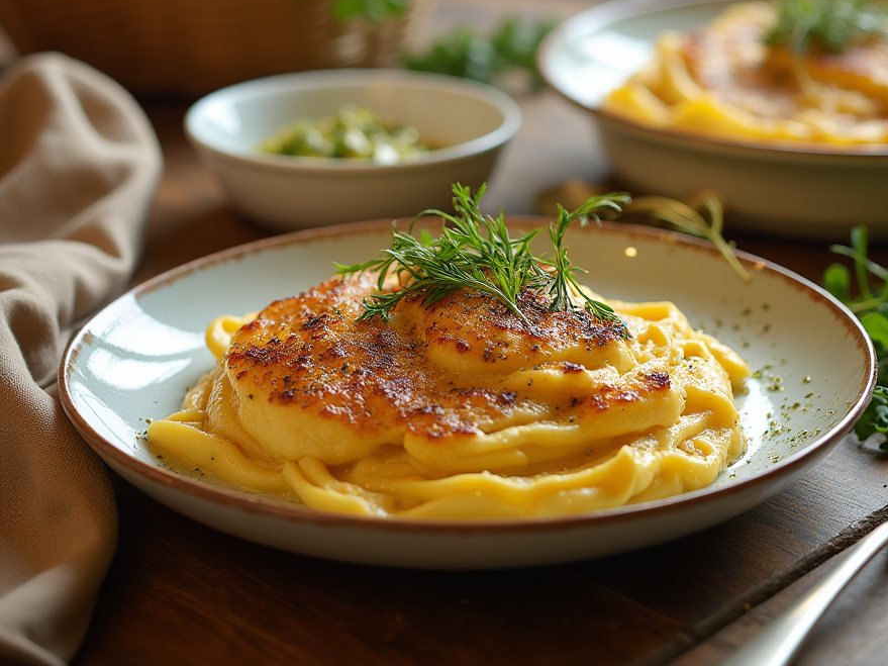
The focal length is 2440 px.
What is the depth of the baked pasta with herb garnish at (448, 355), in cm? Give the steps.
Edge pixels: (150, 426), (743, 452)
True size: about 18.1 cm
Size in pixels = sqrt((743 - 150)^2 + (452 - 426)^2) = 594 px
Depth = focal length * true size / size in pixels = 2440 * 18.1 / 594 = 74.4 cm
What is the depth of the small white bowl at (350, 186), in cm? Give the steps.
Edge pixels: (193, 148), (519, 110)
True size: about 12.8 cm
Size in pixels = sqrt((519 - 193)^2 + (148 - 110)^2) = 328 px
Depth = focal length * true size / size in pixels = 2440 * 12.8 / 328 = 95.2 cm
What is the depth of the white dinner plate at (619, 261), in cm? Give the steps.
Edge pixels: (61, 394), (872, 394)
True size: about 26.1 cm
Size in pixels = 872 - 61 = 811 px
Depth = focal length * true size / size in pixels = 2440 * 26.1 / 811 = 78.5 cm
